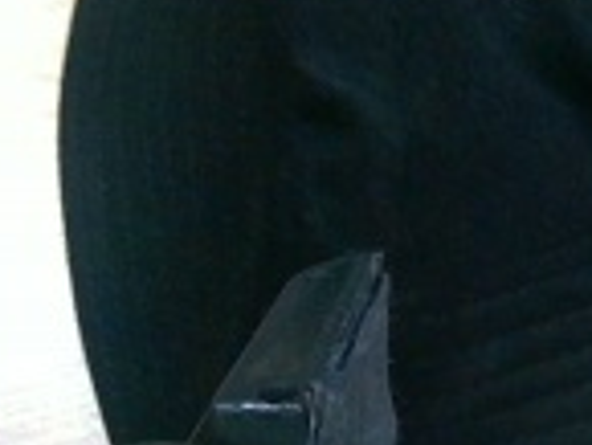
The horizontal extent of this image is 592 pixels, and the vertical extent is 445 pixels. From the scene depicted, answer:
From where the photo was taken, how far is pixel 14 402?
20.9 centimetres

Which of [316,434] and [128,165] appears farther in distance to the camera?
[128,165]

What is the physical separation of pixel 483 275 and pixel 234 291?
0.191ft

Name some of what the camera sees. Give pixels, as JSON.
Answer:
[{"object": "hat", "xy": [565, 157]}]

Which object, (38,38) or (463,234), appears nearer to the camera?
(463,234)

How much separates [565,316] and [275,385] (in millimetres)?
108

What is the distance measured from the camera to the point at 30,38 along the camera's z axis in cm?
25.0

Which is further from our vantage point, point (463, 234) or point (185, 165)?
point (185, 165)

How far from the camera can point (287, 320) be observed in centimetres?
9.1

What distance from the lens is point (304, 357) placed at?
82mm

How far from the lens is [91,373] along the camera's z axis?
0.205 meters

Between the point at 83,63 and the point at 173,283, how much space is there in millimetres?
66

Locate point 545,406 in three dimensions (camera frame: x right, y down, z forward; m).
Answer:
(0.049, 0.037, 0.170)

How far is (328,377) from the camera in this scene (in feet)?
0.259

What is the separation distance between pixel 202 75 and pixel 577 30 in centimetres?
10.8

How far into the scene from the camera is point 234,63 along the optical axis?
224mm

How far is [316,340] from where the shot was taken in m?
0.085

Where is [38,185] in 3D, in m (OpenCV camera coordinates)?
(-0.059, -0.008, 0.231)
